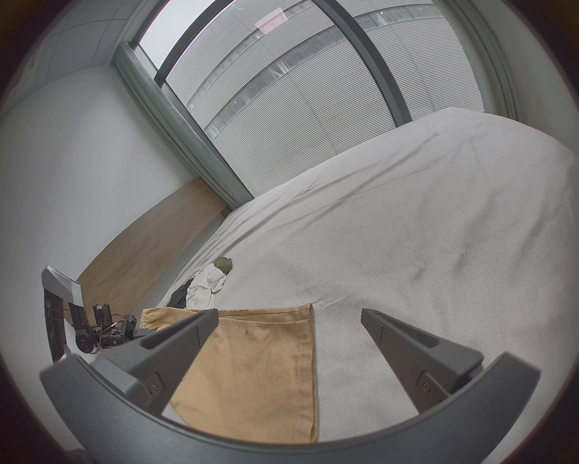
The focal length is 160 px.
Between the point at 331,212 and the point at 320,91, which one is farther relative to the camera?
the point at 320,91

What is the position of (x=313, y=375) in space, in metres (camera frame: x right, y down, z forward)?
(0.030, 0.176, 0.150)

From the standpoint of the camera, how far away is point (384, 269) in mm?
213

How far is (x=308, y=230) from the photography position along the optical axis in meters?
0.426

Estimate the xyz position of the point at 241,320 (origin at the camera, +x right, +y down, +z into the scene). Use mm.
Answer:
(-95, 173, 279)

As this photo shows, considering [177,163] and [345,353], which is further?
[177,163]

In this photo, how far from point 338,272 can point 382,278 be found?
0.079 metres

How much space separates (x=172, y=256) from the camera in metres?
0.914

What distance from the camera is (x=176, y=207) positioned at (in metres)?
1.043

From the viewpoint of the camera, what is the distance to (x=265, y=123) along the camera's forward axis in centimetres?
101.9

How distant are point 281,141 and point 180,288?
1141 millimetres

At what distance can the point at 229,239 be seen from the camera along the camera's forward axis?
806mm

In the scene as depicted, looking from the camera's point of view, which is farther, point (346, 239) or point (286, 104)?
point (286, 104)

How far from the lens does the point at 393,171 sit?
15.34 inches

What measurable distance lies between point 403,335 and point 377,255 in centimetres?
21.1

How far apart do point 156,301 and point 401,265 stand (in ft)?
3.862

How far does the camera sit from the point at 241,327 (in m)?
0.266

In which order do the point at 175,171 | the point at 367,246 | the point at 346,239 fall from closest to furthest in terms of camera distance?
the point at 367,246
the point at 346,239
the point at 175,171

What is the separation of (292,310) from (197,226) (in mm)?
1173

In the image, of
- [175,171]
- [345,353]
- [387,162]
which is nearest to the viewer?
[345,353]

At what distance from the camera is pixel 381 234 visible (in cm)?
26.4

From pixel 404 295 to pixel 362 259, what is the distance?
9.9 cm

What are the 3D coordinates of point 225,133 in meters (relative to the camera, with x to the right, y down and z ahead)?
(-0.535, -0.838, 1.122)
